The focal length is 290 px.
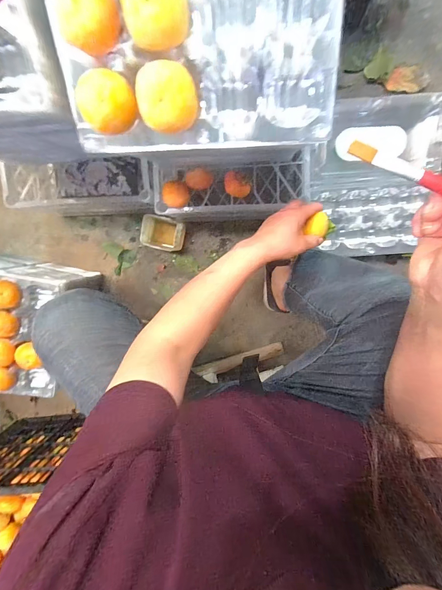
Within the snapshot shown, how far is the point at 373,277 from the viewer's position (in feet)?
1.409

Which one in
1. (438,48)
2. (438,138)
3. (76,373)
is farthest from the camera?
(438,48)

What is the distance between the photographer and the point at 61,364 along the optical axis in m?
0.445

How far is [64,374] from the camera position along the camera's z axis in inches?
17.67

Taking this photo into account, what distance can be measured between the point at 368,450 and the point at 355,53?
2.690 ft

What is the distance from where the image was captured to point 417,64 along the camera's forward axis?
24.90 inches

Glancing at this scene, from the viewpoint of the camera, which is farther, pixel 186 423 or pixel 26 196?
pixel 26 196

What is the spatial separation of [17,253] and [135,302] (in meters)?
0.362

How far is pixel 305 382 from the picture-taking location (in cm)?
46.5

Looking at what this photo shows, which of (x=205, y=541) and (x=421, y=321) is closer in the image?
(x=205, y=541)

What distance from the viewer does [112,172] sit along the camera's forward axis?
616 millimetres

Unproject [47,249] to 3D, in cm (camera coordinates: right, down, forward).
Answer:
(-48.9, -12.7, 86.2)

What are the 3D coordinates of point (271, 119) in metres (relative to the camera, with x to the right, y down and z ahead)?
(0.051, -0.176, 0.292)

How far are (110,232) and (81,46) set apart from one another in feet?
1.906

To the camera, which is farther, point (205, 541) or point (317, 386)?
point (317, 386)

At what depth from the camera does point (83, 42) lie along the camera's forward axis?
0.268m

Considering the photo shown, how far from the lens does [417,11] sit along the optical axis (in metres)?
0.621

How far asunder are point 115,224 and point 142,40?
0.614 metres

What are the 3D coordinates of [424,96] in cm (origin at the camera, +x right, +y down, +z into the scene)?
(38.8, -37.6, 53.8)

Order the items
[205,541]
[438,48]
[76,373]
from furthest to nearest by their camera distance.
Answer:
[438,48]
[76,373]
[205,541]

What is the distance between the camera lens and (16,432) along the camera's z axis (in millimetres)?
930

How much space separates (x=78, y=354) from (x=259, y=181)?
0.459 metres

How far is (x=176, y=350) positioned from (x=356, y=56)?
76.7 centimetres
